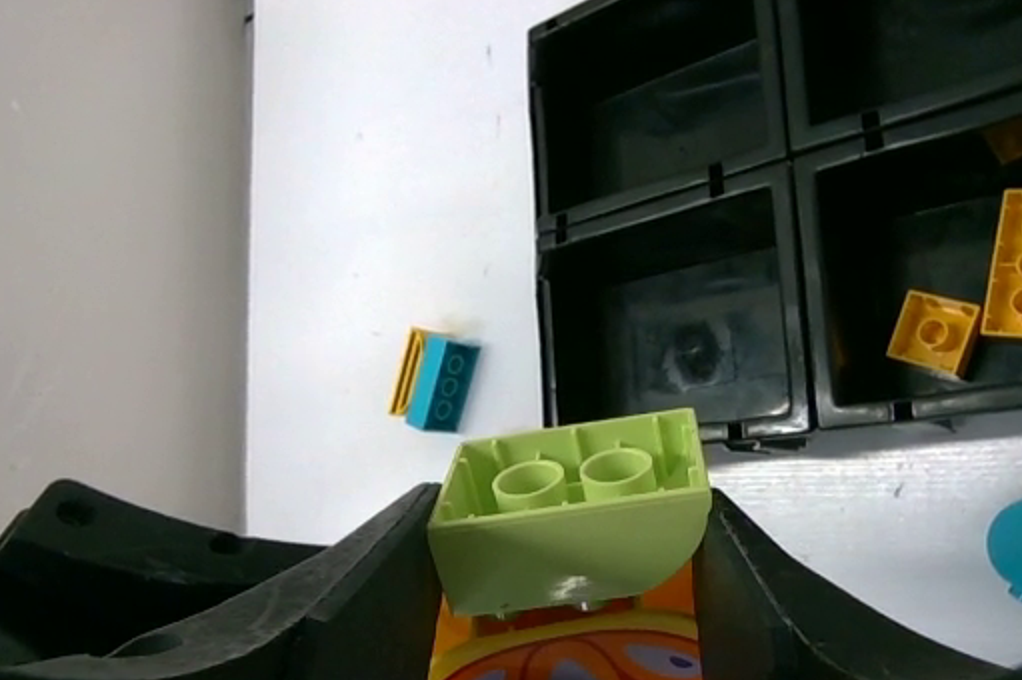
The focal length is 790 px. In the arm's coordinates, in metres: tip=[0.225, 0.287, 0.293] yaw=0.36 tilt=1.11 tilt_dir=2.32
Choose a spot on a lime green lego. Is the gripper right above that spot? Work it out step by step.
Lime green lego: at (587, 513)
Spot straight below the gripper: (566, 509)
Error right in the image ≈ 0.014 m
Error up in the image ≈ 0.000 m
Image right, in the arm's axes = (cos(yaw), sin(yaw)) = (cos(0.36), sin(0.36)) = (0.936, 0.352)
Image up, in the arm's axes = (-sin(yaw), cos(yaw)) = (-0.352, 0.936)
Move = error right · image right + error up · image up = 0.014 · (0.936, 0.352) + 0.000 · (-0.352, 0.936) = (0.013, 0.005) m
Target = tip + move = (0.225, 0.287) + (0.013, 0.005) = (0.238, 0.292) m
Distance to move = √(0.013² + 0.005²) = 0.014 m
Lined up (within 0.02 m)? 0.014 < 0.02, so yes
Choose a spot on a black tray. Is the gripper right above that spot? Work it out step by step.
Black tray: at (671, 299)
Spot straight below the gripper: (566, 509)
Error right in the image ≈ -0.144 m (measured in the arm's xy plane; from this camera angle, the point appears right of the landing spot)
Error up in the image ≈ 0.115 m
Image right, in the arm's axes = (cos(yaw), sin(yaw)) = (cos(0.36), sin(0.36)) = (0.936, 0.352)
Image up, in the arm's axes = (-sin(yaw), cos(yaw)) = (-0.352, 0.936)
Move = error right · image right + error up · image up = -0.144 · (0.936, 0.352) + 0.115 · (-0.352, 0.936) = (-0.175, 0.057) m
Target = tip + move = (0.225, 0.287) + (-0.175, 0.057) = (0.050, 0.344) m
Distance to move = √((-0.175)² + 0.057²) = 0.184 m
Lined up (within 0.02 m)? 0.184 ≥ 0.02, so no
